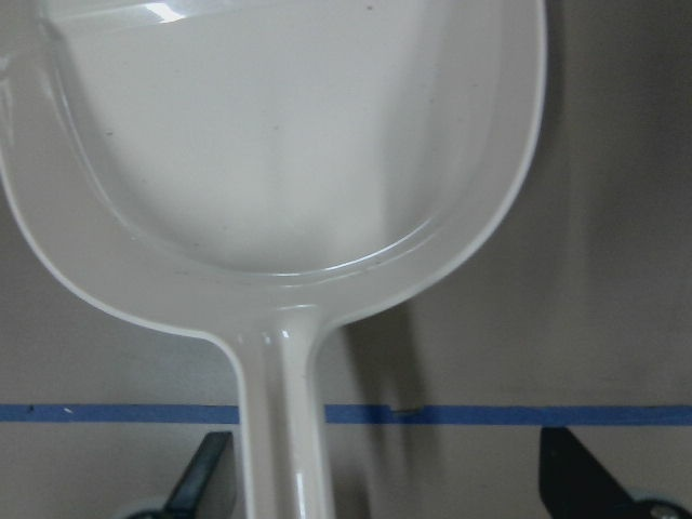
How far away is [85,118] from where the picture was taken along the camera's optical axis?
23.7cm

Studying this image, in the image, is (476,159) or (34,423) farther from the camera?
(34,423)

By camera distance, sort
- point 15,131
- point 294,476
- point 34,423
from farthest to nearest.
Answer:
point 34,423 > point 15,131 > point 294,476

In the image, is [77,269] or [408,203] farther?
[408,203]

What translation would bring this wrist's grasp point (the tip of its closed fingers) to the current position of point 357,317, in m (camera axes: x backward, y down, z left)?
(-0.037, -0.036, 0.008)

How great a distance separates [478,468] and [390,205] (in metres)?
0.14

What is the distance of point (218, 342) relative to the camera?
0.18 meters

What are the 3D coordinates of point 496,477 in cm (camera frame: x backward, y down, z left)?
(-25.1, 10.8, -7.5)

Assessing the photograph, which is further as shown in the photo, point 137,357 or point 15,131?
point 137,357

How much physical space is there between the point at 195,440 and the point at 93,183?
13.9 centimetres

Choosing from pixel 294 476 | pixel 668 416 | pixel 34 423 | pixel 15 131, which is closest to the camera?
pixel 294 476

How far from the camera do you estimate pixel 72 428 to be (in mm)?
268

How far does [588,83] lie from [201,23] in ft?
0.59

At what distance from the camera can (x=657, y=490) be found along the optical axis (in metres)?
0.24

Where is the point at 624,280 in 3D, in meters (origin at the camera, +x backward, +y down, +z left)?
(-0.234, 0.009, -0.130)

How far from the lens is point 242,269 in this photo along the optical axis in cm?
24.8

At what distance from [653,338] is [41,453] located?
0.32 m

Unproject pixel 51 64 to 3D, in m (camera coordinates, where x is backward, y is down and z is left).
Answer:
(-0.231, -0.091, 0.137)

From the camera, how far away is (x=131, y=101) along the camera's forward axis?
239 millimetres

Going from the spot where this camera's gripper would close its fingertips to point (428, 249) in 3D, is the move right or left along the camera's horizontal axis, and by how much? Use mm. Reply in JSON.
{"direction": "right", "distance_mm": 24}

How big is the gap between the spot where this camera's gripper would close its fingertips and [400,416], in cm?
9.5

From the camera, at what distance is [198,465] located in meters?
0.12

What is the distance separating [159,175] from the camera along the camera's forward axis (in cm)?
24.2

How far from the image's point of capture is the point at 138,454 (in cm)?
26.7

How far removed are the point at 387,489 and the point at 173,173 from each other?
0.19m

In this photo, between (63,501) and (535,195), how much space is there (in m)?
0.30

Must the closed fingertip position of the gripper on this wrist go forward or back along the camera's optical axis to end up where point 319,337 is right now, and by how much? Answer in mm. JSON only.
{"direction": "forward", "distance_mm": 20}
